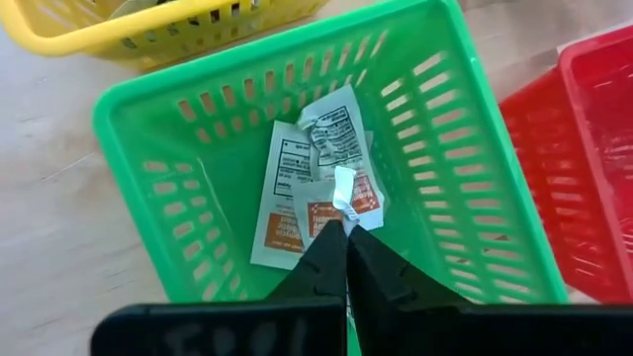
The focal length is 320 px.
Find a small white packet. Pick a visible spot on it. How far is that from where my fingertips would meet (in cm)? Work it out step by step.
Where the fingertips would meet: at (349, 237), depth ≈ 11.0 cm
Small white packet: at (278, 246), depth ≈ 14.1 cm
Ahead = object depth - fingertip depth = 14.1 - 11.0 = 3.1 cm
Right of the fingertips ≈ -2.8 cm
Down from the fingertips ≈ 1.0 cm
Straight-line distance = √(ahead² + right² + down²) = √(3.1² + (-2.8)² + 1.0²) = 4.3 cm
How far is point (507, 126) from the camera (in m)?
0.155
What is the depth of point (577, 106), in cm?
11.3
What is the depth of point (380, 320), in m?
0.067
